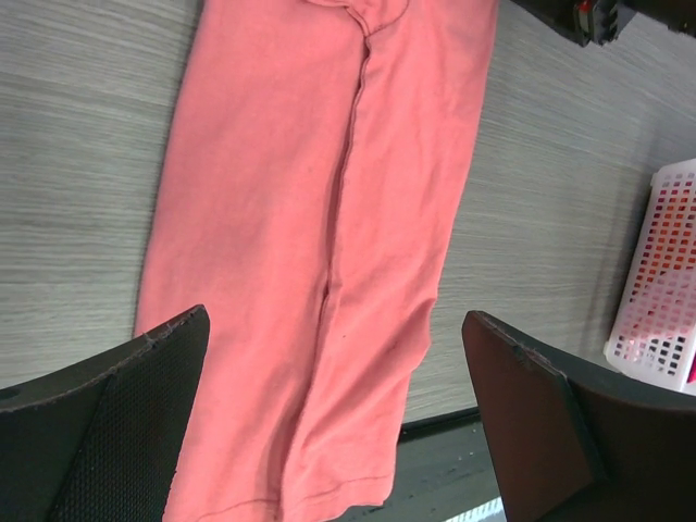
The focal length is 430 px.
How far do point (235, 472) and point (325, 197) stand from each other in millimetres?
206

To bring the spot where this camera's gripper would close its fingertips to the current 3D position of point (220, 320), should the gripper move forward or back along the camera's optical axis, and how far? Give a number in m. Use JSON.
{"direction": "forward", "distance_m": 0.128}

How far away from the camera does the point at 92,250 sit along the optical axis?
9.06 inches

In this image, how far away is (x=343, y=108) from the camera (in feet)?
0.975

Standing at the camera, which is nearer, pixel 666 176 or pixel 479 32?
pixel 479 32

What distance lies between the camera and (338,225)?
0.312 meters

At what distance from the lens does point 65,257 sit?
0.734 ft

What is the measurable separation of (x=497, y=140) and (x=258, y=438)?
0.324m

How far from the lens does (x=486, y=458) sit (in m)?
0.473

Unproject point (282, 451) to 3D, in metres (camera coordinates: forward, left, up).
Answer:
(0.319, 0.050, -0.142)

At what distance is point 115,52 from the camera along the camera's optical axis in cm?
21.9

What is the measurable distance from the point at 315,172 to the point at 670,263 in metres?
0.482

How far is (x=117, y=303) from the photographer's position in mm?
242

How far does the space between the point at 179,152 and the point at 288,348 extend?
0.496ft

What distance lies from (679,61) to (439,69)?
43.3 centimetres

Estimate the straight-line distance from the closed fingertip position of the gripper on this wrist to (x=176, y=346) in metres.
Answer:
0.055

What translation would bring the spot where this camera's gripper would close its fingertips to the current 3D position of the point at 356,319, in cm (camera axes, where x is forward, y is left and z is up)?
(18.8, -0.9, -2.6)

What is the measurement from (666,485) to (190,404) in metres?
0.116

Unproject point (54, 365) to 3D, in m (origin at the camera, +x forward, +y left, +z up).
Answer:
(0.230, 0.160, -0.056)

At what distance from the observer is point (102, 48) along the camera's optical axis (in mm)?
216

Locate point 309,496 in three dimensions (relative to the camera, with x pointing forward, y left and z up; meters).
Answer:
(0.336, 0.031, -0.184)

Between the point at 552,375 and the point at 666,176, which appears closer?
the point at 552,375

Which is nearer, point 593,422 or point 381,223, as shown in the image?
point 593,422

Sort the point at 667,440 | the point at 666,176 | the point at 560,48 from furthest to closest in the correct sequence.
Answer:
the point at 666,176
the point at 560,48
the point at 667,440

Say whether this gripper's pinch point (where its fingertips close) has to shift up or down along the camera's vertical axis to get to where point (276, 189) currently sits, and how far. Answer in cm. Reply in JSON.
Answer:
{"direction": "up", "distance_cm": 6.7}

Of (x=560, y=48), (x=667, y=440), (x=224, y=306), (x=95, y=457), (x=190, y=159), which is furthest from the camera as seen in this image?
(x=560, y=48)

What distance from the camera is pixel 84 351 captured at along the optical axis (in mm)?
237
